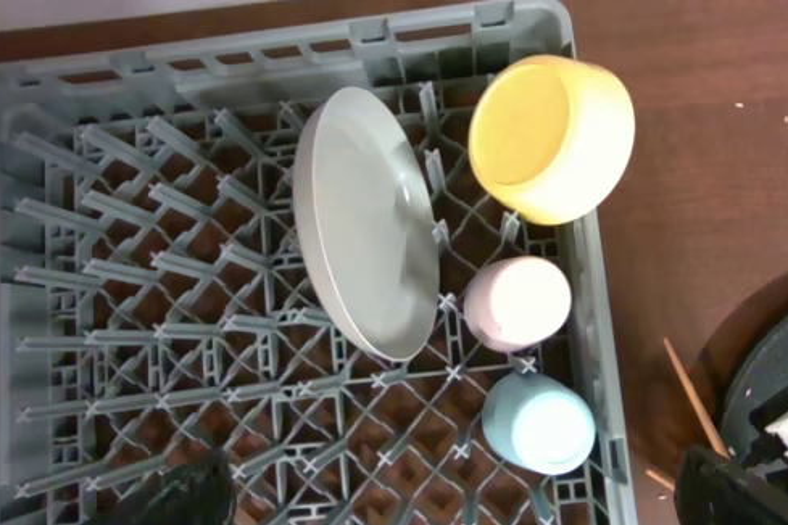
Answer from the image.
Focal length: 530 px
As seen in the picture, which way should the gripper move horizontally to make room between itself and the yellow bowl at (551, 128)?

left

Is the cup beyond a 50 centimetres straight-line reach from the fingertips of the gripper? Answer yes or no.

no

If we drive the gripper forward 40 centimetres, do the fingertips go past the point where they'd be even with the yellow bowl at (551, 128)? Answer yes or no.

yes

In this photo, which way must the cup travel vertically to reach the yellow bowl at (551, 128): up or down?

up

